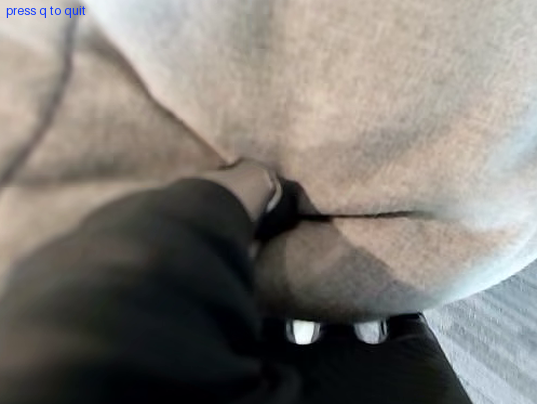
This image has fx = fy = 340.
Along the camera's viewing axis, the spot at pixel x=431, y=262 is 9 cm out.
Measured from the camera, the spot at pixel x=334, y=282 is 9 cm away.
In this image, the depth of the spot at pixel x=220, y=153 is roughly 9 cm.
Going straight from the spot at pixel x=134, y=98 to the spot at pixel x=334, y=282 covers 7 cm.
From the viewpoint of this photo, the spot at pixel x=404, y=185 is 9 cm away.
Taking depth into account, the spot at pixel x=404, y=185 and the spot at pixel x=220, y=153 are 5 cm apart.
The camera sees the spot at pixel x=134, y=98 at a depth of 9 cm.
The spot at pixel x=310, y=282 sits 9 cm from the camera.
